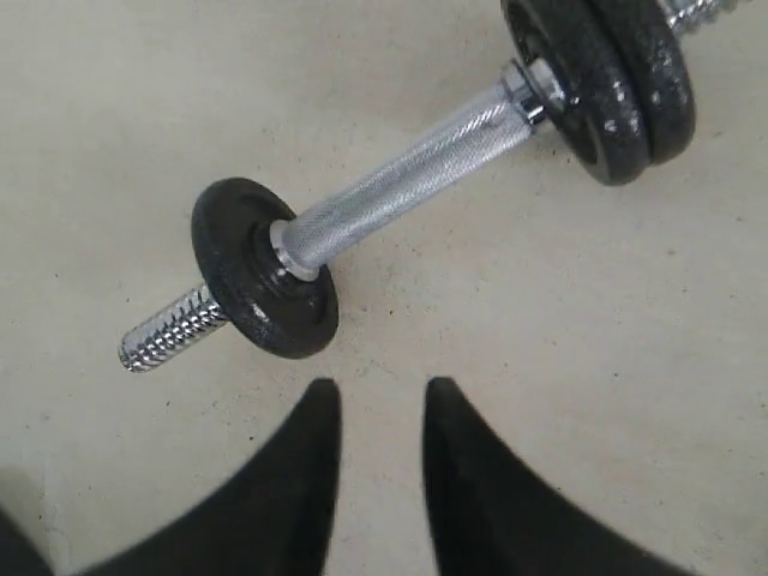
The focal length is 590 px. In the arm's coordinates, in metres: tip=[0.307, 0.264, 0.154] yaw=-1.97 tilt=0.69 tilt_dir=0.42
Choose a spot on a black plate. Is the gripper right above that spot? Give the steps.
Black plate: pixel (265, 269)
Going straight down, the gripper lands at: (563, 372)
Gap right in the image ≈ -0.104 m
Gap up in the image ≈ 0.041 m
Image right, in the arm's axes = (cos(yaw), sin(yaw)) = (cos(-1.97), sin(-1.97)) = (-0.389, -0.921)
Image up, in the arm's axes = (-sin(yaw), cos(yaw)) = (0.921, -0.389)
Move = gap right × image right + gap up × image up = -0.104 × (-0.389, -0.921) + 0.041 × (0.921, -0.389) = (0.078, 0.080) m
Goal = tip + move = (0.307, 0.264) + (0.078, 0.080) = (0.385, 0.344) m
Length of the move = √(0.078² + 0.080²) = 0.112 m
Lined up (within 0.02 m)? 0.112 ≥ 0.02, so no
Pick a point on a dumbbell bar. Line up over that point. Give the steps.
Dumbbell bar: pixel (408, 180)
Going straight down, the gripper lands at: (563, 372)
Gap right in the image ≈ -0.040 m
Gap up in the image ≈ 0.073 m
Image right, in the arm's axes = (cos(yaw), sin(yaw)) = (cos(-1.97), sin(-1.97)) = (-0.389, -0.921)
Image up, in the arm's axes = (-sin(yaw), cos(yaw)) = (0.921, -0.389)
Move = gap right × image right + gap up × image up = -0.040 × (-0.389, -0.921) + 0.073 × (0.921, -0.389) = (0.083, 0.008) m
Goal = tip + move = (0.307, 0.264) + (0.083, 0.008) = (0.390, 0.272) m
Length of the move = √(0.083² + 0.008²) = 0.083 m
Lined up to begin with (within 0.02 m)? 0.083 ≥ 0.02, so no
